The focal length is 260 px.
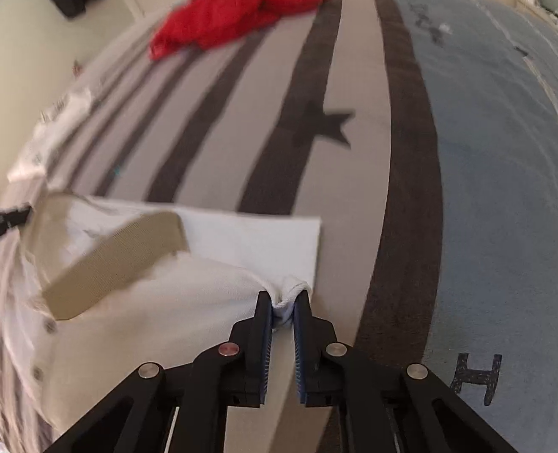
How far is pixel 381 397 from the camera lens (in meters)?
0.059

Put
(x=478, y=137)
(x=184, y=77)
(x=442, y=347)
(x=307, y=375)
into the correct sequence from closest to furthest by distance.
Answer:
(x=307, y=375), (x=442, y=347), (x=478, y=137), (x=184, y=77)

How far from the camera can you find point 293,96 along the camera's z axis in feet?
0.792

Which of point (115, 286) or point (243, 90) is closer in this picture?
point (115, 286)

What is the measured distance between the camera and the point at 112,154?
28.7 centimetres

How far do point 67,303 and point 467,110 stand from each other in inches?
15.83

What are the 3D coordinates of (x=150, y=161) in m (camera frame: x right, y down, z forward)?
(-0.138, -0.071, 0.253)

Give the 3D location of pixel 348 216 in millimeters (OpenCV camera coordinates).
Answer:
(48, -7, 175)

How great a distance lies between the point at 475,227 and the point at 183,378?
197 mm

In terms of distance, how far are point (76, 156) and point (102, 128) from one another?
0.210 feet

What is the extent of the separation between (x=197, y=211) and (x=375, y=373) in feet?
0.528

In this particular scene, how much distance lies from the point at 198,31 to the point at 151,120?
19.1 centimetres

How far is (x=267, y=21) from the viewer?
1.122 feet

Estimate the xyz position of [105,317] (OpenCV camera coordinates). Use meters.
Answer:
(-0.125, 0.065, 0.150)

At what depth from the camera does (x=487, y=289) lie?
132mm

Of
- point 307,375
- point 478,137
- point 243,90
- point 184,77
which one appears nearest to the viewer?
point 307,375

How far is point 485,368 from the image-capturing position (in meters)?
0.110

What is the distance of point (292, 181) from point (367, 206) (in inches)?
2.33

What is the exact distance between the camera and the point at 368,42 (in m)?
0.267

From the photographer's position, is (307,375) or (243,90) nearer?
(307,375)

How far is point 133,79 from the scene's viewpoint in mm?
382

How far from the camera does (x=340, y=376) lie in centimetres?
6.9
